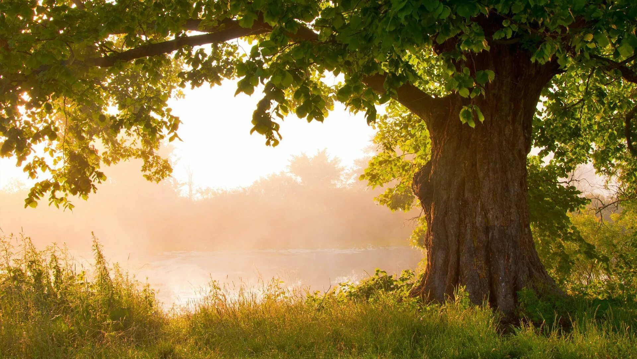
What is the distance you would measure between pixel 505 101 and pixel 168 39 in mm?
6470

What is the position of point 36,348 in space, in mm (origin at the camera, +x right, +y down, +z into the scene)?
(-3019, 1809, 4488)

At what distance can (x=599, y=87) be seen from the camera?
29.2ft

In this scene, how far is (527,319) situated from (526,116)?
3.22 m

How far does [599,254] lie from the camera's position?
9383mm

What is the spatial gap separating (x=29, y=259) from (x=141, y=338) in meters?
2.82

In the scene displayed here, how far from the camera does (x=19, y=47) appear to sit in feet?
16.6

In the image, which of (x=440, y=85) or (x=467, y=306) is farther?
(x=440, y=85)

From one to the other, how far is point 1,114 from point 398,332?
20.3ft

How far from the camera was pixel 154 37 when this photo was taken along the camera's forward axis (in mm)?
7348

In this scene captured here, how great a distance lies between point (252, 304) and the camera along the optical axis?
6.00 metres

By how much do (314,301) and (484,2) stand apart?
4.84 meters

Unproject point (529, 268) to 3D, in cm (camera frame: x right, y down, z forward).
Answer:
(305, 128, 605)

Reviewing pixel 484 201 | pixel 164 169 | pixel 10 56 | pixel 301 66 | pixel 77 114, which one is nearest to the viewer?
pixel 301 66

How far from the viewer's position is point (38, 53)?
15.6 ft

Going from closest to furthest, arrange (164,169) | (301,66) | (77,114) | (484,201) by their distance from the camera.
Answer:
1. (301,66)
2. (484,201)
3. (77,114)
4. (164,169)

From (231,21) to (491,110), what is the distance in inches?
164

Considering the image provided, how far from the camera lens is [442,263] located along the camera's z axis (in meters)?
6.38

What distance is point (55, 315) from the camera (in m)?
5.25

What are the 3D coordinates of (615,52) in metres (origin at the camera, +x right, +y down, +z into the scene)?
(2.95, -1.26, 4.15)

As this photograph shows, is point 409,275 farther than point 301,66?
Yes

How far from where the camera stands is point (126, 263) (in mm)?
25078

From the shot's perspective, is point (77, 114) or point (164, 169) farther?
point (164, 169)
